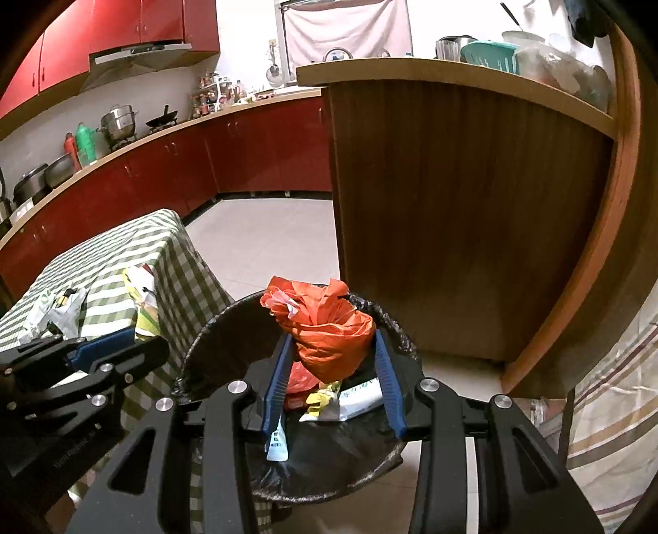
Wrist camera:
Checking point (339, 122) against point (127, 212), the one with less depth is point (339, 122).
In the real scene, point (390, 322) and point (171, 162) are separated by 1822 mm, point to point.
By my estimate, point (323, 179) is 1582 mm from the camera.
Point (267, 293) has a depth from the camera of 124 mm.
Measured from the camera, point (247, 87) is 1625 mm away.
